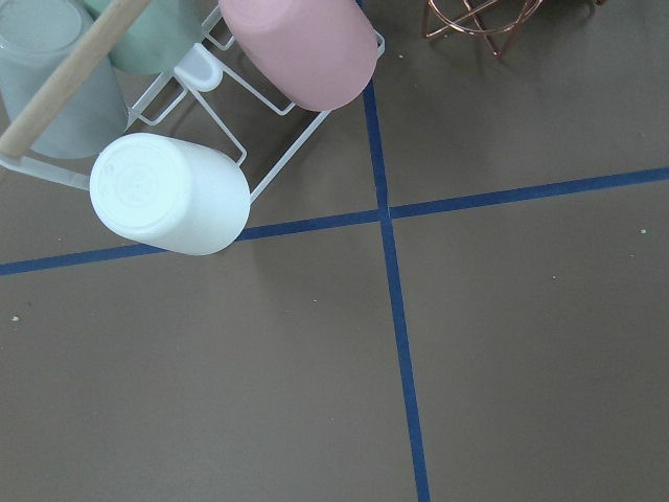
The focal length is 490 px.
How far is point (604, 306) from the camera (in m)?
0.38
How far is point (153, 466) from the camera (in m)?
0.42
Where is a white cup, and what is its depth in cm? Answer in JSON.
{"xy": [170, 194], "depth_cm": 25.4}
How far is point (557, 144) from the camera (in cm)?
38.7
